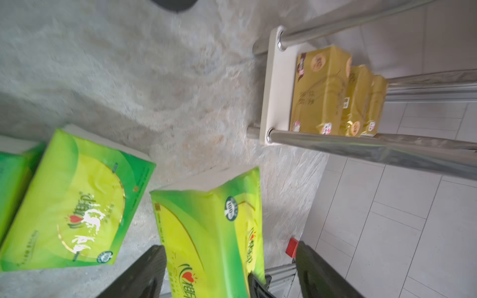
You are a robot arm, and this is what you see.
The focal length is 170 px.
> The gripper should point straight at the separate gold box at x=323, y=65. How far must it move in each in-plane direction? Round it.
The lateral and vertical move bringing the gripper in line with the separate gold box at x=323, y=65 is 16 cm to the right and 9 cm up.
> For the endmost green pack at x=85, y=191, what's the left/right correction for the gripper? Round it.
The side-to-side move that centers the gripper on the endmost green pack at x=85, y=191 is 15 cm to the left.
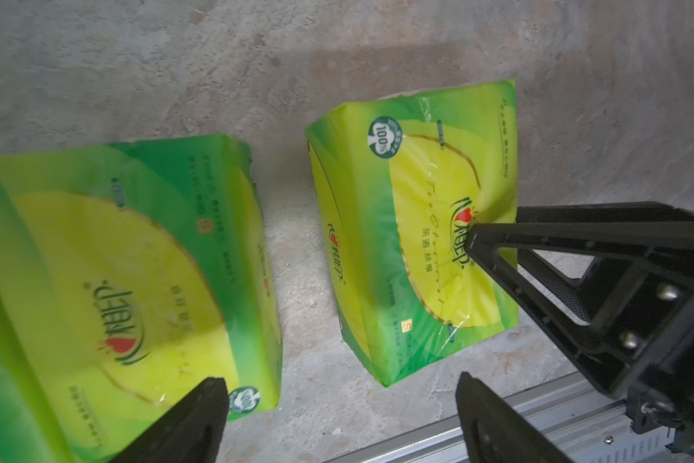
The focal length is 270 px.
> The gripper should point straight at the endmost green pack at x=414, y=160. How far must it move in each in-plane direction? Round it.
The lateral and vertical move bringing the gripper in line with the endmost green pack at x=414, y=160 is 3 cm to the right and 6 cm up.
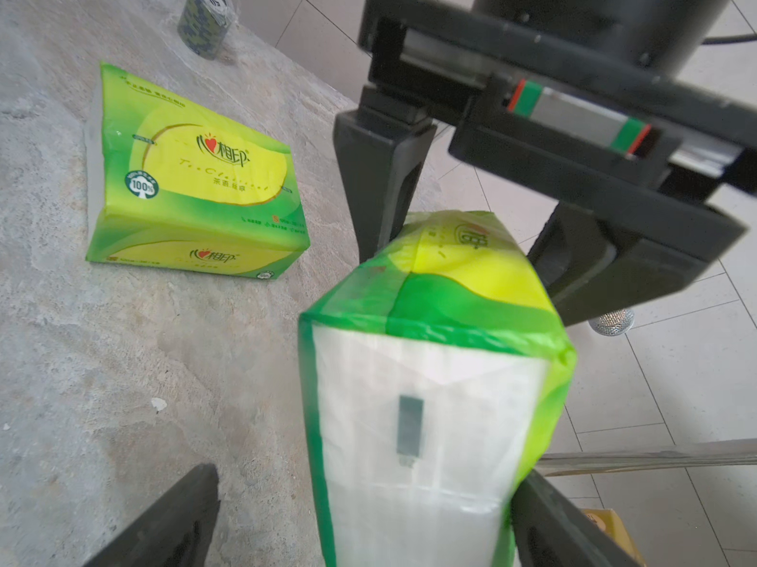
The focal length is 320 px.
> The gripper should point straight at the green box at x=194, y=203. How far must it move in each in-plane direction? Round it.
The lateral and vertical move bringing the gripper in line with the green box is 11 cm to the left and 5 cm up.
